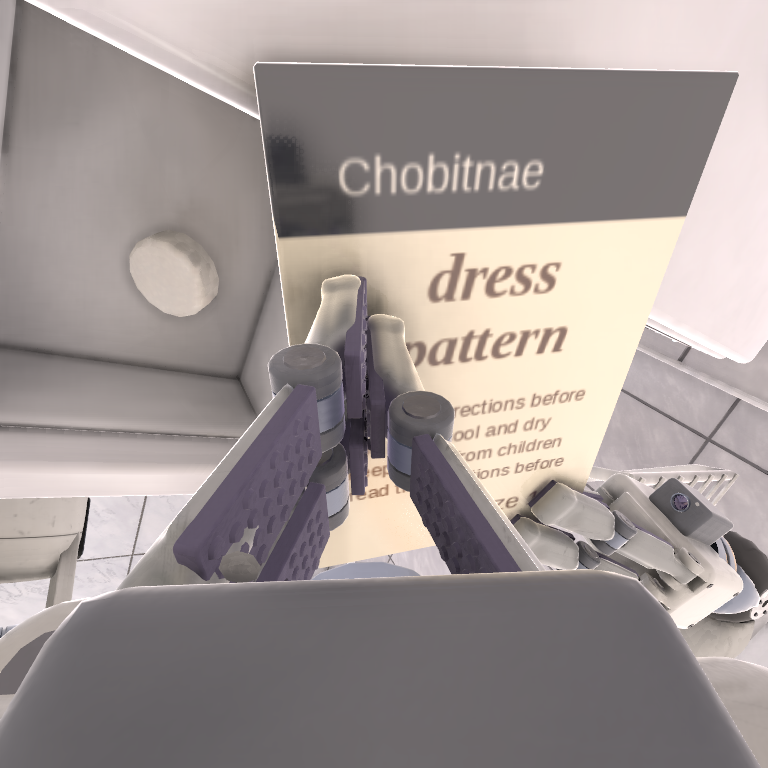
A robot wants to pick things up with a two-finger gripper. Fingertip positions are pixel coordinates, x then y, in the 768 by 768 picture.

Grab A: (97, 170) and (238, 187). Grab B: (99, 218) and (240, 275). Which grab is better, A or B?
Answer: B

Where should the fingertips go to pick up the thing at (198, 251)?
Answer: [[106, 281], [229, 248]]

